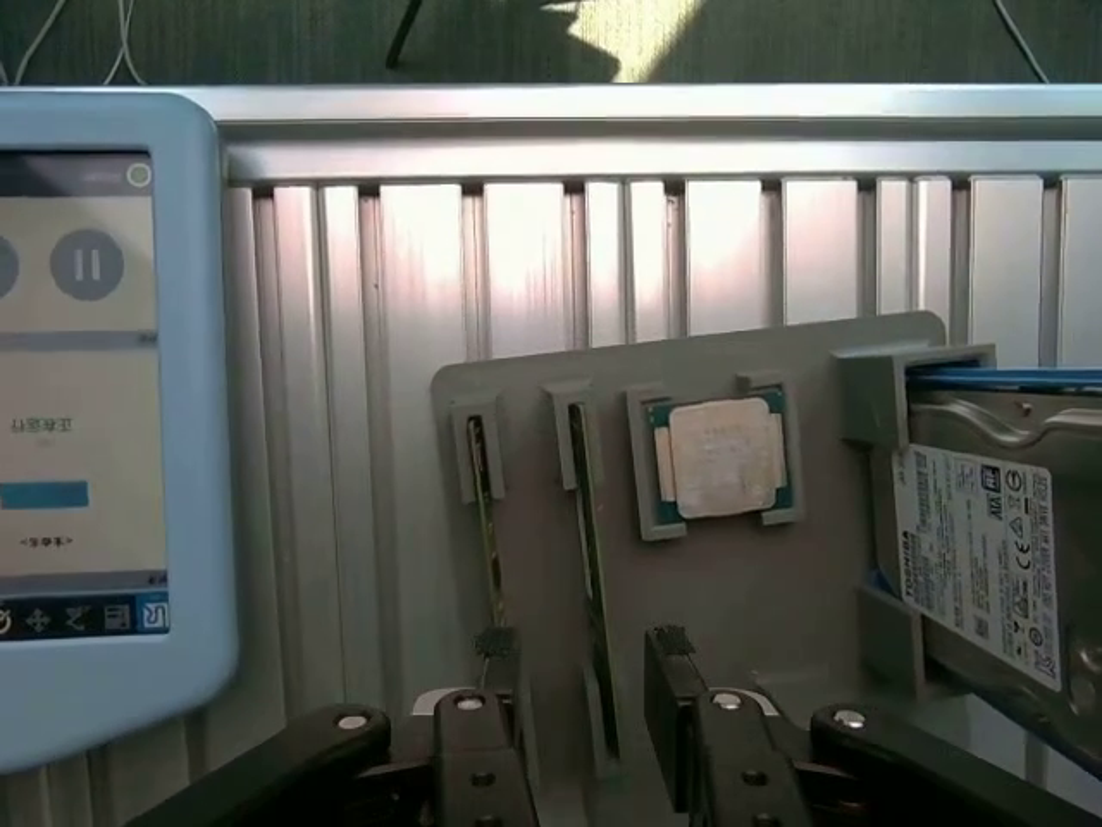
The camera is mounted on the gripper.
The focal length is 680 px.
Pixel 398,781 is 17.8 cm above the table.
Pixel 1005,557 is 8.7 cm above the table.
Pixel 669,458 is 2.0 cm above the table.
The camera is 27.0 cm above the table.
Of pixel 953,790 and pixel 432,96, pixel 432,96 is lower.
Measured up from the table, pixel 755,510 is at 1.8 cm.
